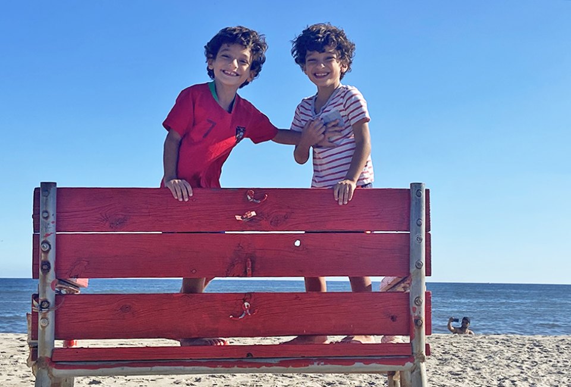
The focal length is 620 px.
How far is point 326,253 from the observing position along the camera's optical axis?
2934mm

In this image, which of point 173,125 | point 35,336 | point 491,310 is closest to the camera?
point 35,336

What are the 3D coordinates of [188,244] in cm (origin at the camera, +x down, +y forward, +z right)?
(24, 288, -45)

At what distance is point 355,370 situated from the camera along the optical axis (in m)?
2.94

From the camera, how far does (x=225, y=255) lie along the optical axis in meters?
2.89

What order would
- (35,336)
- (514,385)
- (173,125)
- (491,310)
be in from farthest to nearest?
1. (491,310)
2. (514,385)
3. (173,125)
4. (35,336)

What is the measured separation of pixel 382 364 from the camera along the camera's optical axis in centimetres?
292

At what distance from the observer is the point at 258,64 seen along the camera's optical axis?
4.48 metres

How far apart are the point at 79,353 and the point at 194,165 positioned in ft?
4.58

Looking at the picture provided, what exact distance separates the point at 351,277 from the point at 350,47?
1.93 meters

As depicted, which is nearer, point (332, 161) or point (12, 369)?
point (332, 161)

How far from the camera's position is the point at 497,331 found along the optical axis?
82.6 feet

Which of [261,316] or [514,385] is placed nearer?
[261,316]

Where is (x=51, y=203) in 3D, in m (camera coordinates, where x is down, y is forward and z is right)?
(0.04, 2.78, -1.05)

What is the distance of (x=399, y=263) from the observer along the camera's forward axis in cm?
297

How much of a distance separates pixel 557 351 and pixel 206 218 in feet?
30.6

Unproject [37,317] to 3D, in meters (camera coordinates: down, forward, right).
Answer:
(0.56, 2.79, -1.12)

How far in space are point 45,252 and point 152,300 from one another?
1.72ft

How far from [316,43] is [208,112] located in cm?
94

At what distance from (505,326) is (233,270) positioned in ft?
90.6

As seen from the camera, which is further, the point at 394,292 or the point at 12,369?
the point at 12,369

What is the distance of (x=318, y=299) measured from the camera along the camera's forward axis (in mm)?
2928

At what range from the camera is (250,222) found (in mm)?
2898
